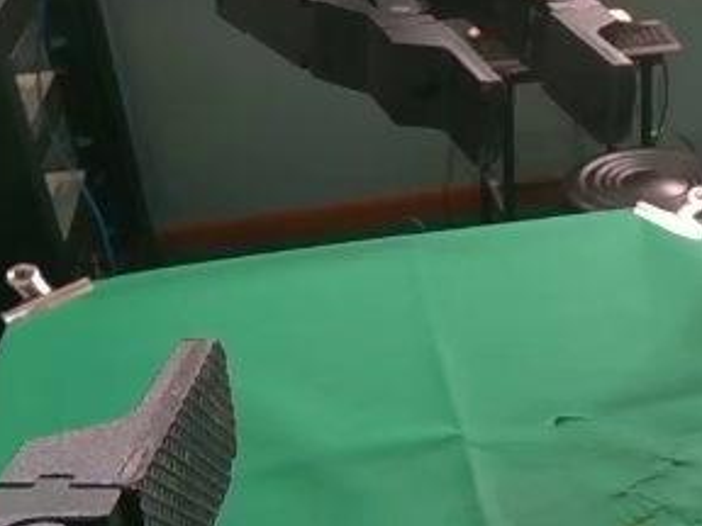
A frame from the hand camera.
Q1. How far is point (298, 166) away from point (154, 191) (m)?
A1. 0.33 m.

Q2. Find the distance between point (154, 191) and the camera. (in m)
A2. 2.54 m.

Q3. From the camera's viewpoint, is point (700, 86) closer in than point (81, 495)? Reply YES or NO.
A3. NO.

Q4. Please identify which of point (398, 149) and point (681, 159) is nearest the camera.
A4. Point (681, 159).

